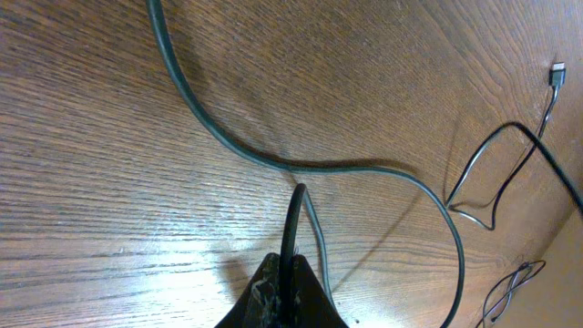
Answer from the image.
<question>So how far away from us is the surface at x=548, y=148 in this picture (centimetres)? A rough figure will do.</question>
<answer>about 38 centimetres</answer>
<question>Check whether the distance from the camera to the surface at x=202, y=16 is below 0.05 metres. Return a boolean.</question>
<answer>false</answer>
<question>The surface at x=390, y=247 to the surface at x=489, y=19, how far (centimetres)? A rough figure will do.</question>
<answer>about 18 centimetres</answer>
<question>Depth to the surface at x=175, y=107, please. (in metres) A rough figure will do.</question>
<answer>about 0.10 metres</answer>
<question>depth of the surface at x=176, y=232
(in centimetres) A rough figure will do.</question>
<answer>about 12 centimetres</answer>
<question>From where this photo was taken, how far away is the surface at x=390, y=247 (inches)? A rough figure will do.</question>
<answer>about 10 inches</answer>
